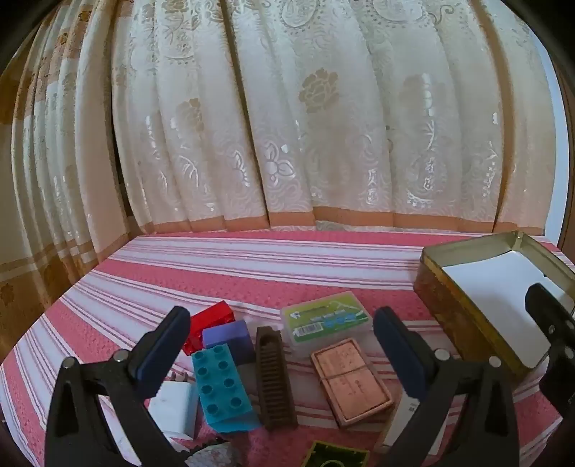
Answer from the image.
**Which one is more in the foreground, the spot at x=101, y=327 or the spot at x=420, y=222? Return JSON.**
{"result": "spot at x=101, y=327"}

**Range to the spot at x=307, y=419, in cm? Return JSON.**
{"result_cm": 12.5}

**Find the depth of the spot at x=260, y=186. Report lengths in cm. Return JSON.**
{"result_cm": 40.5}

**Along the viewing direction, how far away is the spot at x=445, y=162, in cm? Return JSON.**
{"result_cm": 29.6}

**How much depth separates the spot at x=171, y=396 from the spot at x=456, y=248, in cm? Return JSON.**
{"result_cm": 11.7}

**Distance between the spot at x=307, y=419 and the spot at x=456, y=248 please
Report lengths in cm. Return JSON.**
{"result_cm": 28.9}

